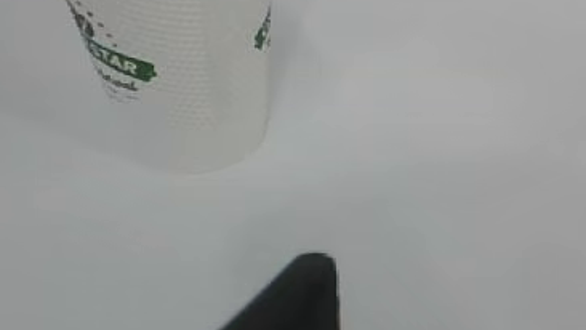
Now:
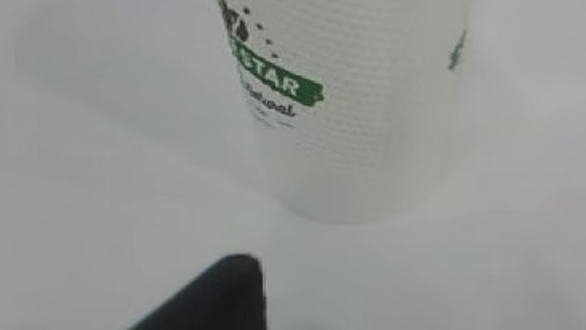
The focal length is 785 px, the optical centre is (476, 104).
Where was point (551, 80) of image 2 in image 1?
[362, 56]
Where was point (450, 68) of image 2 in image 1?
[257, 47]
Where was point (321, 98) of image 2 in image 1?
[154, 74]
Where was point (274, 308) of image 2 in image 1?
[134, 233]
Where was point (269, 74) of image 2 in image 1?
[113, 60]
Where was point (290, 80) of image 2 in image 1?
[129, 63]
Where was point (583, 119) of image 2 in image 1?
[385, 83]
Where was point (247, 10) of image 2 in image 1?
[90, 13]
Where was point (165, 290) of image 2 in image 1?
[48, 229]
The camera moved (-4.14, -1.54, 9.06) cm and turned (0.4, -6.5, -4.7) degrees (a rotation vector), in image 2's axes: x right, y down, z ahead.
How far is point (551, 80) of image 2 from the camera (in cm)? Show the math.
Same point in image 1: (362, 56)
Lens distortion: small
Without the rotation = (362, 56) rotated by (-0.4, 6.5, 4.7) degrees = (456, 56)
Shift in x = 456 - 551 = -95 px
Pixels from centre = 456 - 476 = -20 px
Depth = (focal length * move right - pixels from centre * move ahead) / shift = (785 * (-4.14) - (-20) * 9.06) / (-95) = (-3249.9 - (-181.2)) / (-95) = -3068.7 / (-95) = 32.3 cm
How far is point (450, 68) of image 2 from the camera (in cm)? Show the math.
Same point in image 1: (257, 47)
Lens distortion: small
Without the rotation = (257, 47) rotated by (-0.4, 6.5, 4.7) degrees = (355, 40)
Shift in x = 355 - 450 = -95 px
Pixels from centre = 355 - 476 = -121 px
Depth = (focal length * move right - pixels from centre * move ahead) / shift = (785 * (-4.14) - (-121) * 9.06) / (-95) = (-3249.9 - (-1096.26)) / (-95) = -2153.64 / (-95) = 22.7 cm
